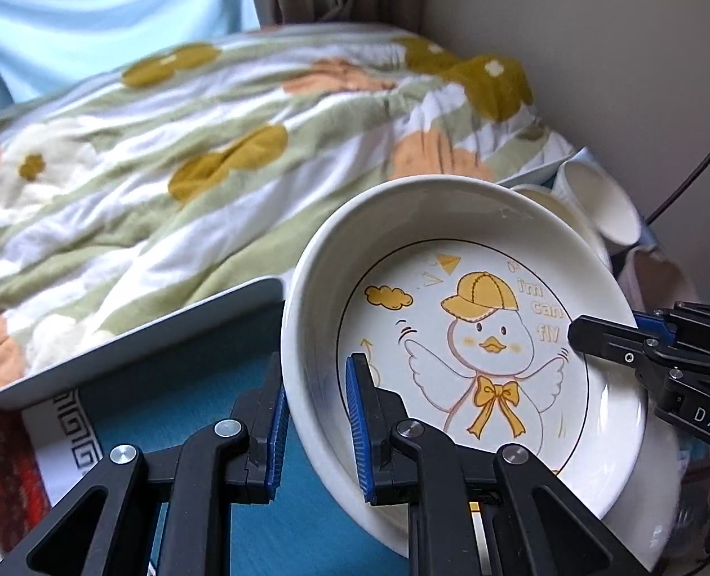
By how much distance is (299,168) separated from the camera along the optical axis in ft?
1.671

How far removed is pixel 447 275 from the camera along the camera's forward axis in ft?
0.525

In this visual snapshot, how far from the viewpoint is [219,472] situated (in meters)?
0.062

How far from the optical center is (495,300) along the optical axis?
16.3 centimetres

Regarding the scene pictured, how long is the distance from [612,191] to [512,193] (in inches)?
10.84

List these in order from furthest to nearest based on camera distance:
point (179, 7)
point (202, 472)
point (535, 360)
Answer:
1. point (179, 7)
2. point (535, 360)
3. point (202, 472)

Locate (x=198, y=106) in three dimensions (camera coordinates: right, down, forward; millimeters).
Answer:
(-324, -386, 608)

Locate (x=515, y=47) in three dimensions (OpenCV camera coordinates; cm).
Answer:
(55.1, -76.5, 84.0)

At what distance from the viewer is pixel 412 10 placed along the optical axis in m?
1.020

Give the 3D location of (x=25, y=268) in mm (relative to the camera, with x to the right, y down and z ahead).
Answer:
(-548, -26, 383)

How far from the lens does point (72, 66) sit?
672 millimetres

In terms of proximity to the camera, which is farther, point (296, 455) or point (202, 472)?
point (296, 455)

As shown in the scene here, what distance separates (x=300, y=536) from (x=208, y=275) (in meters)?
0.346

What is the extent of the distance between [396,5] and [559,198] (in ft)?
4.053

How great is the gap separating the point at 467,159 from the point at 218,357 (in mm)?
619

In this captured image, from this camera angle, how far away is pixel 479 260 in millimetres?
169

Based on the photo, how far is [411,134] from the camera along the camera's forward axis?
64.6 centimetres

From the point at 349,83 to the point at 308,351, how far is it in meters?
0.770

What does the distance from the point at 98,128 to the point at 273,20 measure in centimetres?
81.0

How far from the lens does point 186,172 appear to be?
0.527m

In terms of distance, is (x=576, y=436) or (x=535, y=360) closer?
(x=576, y=436)

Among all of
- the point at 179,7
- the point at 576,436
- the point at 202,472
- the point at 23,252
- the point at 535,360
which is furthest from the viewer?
the point at 179,7

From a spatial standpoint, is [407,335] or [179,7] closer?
[407,335]
